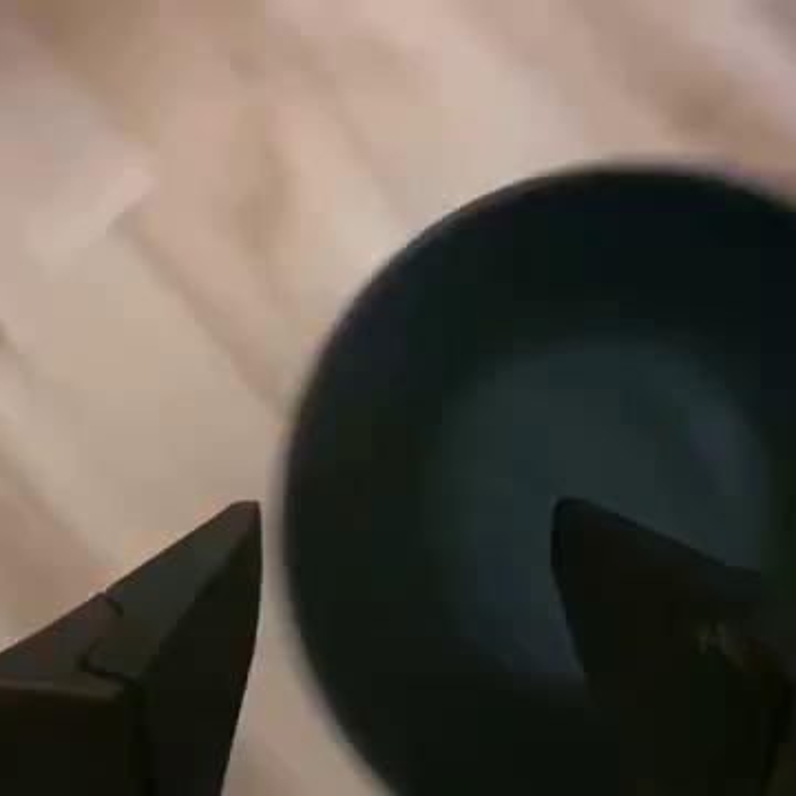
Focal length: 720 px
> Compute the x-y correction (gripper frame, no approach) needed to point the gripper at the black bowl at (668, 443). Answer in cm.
8.7 centimeters to the right, 3.0 centimeters down.
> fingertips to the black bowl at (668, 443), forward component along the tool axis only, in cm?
9.8 centimeters.
